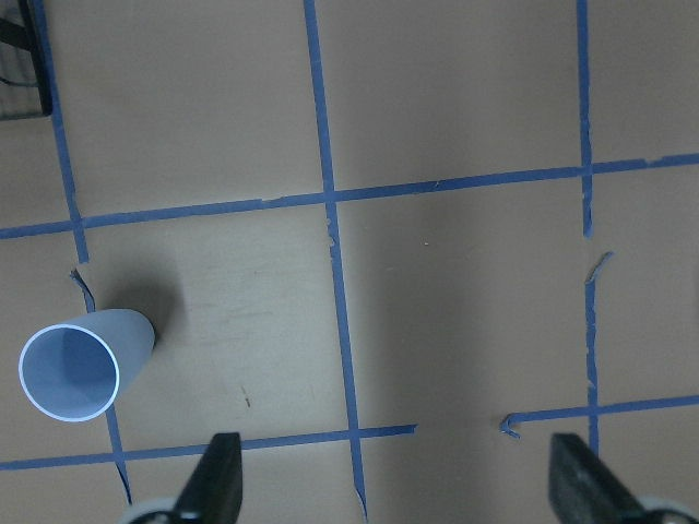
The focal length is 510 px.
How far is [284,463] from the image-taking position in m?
0.517

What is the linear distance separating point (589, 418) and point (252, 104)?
44.9 centimetres

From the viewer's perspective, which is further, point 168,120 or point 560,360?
point 560,360

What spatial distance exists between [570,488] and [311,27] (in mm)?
429

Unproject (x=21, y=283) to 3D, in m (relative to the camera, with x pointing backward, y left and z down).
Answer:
(-0.489, 0.320, 0.019)

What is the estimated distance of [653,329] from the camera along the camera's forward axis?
494mm

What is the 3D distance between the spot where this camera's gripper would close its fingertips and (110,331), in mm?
330

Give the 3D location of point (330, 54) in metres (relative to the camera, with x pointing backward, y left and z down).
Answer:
(-0.455, 0.020, -0.189)

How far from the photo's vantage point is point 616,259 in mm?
484

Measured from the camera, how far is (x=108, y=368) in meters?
0.483

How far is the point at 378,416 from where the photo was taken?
1.668ft

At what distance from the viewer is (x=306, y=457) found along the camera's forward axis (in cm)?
51.6

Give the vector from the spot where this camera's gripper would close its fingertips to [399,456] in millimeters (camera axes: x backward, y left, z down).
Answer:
(-355, -35, 139)

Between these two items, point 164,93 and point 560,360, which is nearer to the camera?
point 164,93

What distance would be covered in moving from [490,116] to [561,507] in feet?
1.280

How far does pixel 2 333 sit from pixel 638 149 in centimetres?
63.4

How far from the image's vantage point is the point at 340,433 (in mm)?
512

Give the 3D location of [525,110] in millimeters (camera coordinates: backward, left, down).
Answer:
(-463, -158, -140)

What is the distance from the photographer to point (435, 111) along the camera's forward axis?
46.3 cm

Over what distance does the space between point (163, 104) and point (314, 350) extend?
27.0cm

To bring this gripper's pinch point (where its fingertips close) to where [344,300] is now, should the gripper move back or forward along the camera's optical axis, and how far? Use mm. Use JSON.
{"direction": "forward", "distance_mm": 330}

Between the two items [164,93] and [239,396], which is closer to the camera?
[164,93]

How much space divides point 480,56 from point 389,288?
22.8 cm

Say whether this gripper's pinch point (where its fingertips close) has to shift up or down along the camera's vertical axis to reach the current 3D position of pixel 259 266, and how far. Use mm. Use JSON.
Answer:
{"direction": "up", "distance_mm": 55}

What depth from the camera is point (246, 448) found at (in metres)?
0.514
